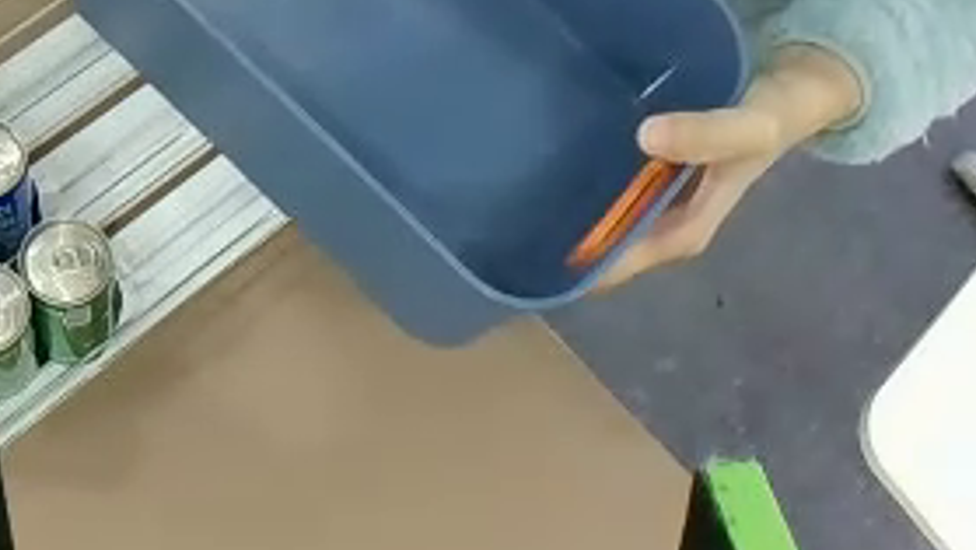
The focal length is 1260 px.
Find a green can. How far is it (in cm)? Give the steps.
Pixel: (71, 282)
Endpoints: (31, 299), (116, 278)
Span in the image = sqrt((116 - 31)**2 + (299 - 278)**2) = 88 px
True span ~ 4.8 cm
Distance = focal length * true span / span in the image = 1260 * 4.8 / 88 = 68.7 cm
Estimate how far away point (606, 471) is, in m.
0.807
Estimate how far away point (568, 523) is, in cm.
78.7
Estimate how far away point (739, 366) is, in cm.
182.7
